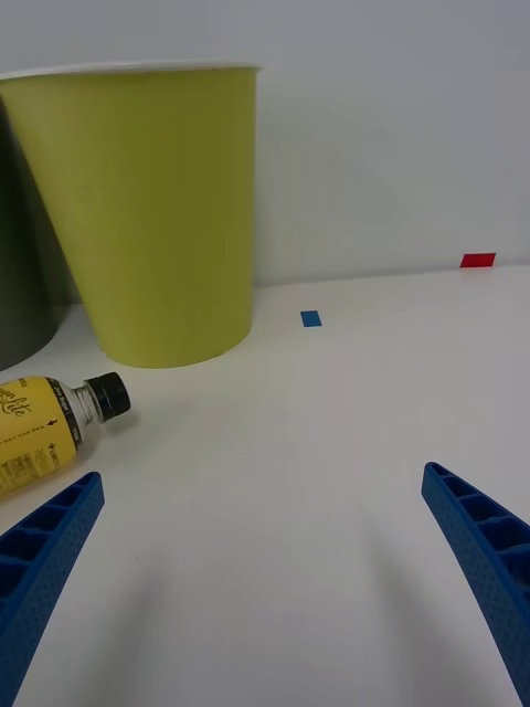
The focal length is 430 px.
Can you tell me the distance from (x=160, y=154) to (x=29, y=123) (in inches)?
3.51

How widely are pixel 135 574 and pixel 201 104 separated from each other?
29.1 cm

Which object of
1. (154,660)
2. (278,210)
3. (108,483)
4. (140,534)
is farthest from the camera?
(278,210)

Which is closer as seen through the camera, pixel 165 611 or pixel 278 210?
pixel 165 611

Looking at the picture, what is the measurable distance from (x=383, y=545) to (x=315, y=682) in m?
0.075

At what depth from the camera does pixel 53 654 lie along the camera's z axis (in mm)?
189

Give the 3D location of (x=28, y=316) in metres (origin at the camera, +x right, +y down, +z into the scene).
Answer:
(-0.228, -0.037, 0.417)

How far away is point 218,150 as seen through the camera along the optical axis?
31.4cm

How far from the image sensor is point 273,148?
470mm

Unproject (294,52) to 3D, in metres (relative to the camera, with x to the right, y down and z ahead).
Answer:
(0.030, -0.298, 0.423)

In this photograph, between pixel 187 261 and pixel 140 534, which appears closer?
pixel 140 534

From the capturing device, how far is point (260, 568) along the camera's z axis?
0.220 metres

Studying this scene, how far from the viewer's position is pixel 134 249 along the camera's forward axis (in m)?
0.330

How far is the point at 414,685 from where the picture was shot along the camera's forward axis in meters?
0.173

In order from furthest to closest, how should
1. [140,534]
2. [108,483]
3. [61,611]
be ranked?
1. [108,483]
2. [140,534]
3. [61,611]

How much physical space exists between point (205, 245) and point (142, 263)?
5.1 centimetres

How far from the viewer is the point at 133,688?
0.580 ft

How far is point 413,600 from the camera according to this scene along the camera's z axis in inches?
7.93

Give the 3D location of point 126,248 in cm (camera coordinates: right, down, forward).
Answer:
(-10.4, -8.1, 32.9)

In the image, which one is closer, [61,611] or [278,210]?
[61,611]

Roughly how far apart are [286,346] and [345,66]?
11.43 inches

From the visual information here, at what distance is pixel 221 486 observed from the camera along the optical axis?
0.268m

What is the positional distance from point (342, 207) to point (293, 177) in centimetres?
7.0
